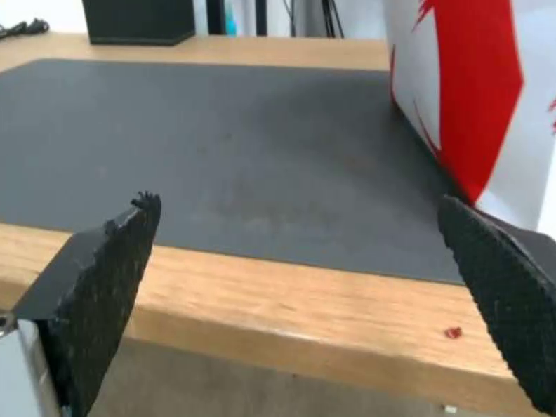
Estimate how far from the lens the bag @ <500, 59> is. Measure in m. Roughly 0.206 meters from the viewpoint.
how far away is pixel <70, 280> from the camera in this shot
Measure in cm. Roughly 8.1 centimeters from the viewpoint.
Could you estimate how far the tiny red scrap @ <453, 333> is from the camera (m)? Around 0.204 meters.
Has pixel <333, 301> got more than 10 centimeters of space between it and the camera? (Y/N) Y
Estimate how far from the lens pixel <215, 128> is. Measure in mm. 411 millimeters from the camera.
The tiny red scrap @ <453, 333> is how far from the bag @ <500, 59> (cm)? I get 12.8 centimeters.
